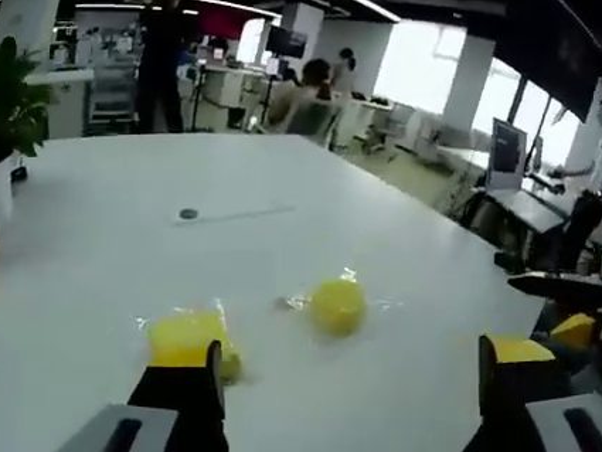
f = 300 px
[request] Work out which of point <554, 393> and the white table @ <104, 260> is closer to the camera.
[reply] point <554, 393>
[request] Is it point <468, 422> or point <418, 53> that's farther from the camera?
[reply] point <418, 53>
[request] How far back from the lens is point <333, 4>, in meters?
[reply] 5.10 m
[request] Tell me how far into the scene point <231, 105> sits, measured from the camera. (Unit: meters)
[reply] 5.37 m
